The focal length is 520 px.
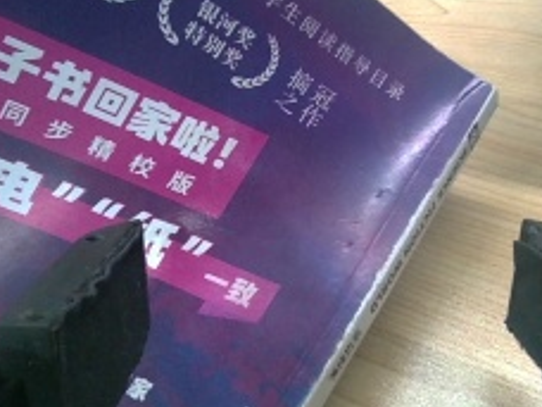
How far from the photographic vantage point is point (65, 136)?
0.363 feet

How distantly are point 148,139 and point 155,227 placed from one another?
0.065ft

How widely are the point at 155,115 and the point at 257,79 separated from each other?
2.4 cm

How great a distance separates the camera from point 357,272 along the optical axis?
11.5cm

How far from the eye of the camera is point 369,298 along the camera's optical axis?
109mm

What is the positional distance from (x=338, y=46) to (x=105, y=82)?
0.169ft

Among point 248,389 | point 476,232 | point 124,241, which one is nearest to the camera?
point 124,241

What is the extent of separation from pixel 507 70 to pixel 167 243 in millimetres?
142

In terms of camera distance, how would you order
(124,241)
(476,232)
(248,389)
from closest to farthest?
(124,241), (248,389), (476,232)

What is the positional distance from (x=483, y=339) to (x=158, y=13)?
0.109 m

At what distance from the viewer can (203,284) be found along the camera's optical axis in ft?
0.369

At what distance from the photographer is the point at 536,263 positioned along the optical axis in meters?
0.080

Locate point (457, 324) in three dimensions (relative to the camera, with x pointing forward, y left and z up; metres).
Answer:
(0.133, -0.049, -0.032)

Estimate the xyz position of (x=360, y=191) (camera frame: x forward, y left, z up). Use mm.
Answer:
(123, -21, 3)

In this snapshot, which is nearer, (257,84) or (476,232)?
(257,84)

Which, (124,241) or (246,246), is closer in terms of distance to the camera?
(124,241)

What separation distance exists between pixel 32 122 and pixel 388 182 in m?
0.080

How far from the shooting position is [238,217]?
0.115 meters

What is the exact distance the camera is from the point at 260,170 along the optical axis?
11.6cm

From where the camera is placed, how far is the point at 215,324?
4.38 inches

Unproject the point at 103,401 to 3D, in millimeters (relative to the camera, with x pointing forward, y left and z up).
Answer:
(68, 22, -26)

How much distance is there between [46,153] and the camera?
0.363ft

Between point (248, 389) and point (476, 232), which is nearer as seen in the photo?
point (248, 389)
